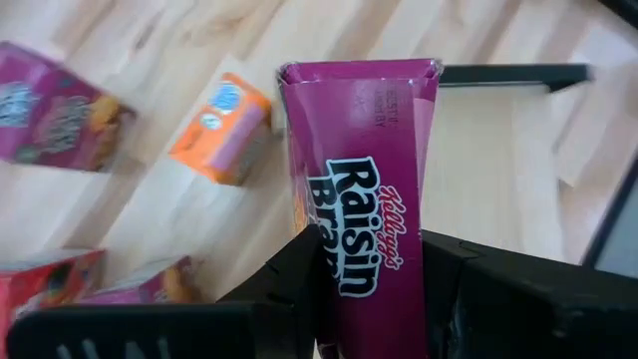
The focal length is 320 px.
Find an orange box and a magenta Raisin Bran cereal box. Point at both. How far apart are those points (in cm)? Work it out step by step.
Orange box: at (217, 148), depth ≈ 22.5 cm
Magenta Raisin Bran cereal box: at (360, 103), depth ≈ 7.0 cm
Gap in the image plane ≈ 8.1 cm
Depth gap = 22.5 − 7.0 = 15.5 cm
Straight-line distance = √(gap in the image plane² + depth gap²) = √(8.1² + 15.5²) = 17.5 cm
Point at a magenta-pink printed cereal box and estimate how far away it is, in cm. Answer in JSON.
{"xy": [65, 121], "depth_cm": 24.4}
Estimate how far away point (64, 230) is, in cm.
32.4
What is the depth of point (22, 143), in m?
0.215
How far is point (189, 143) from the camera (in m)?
0.224
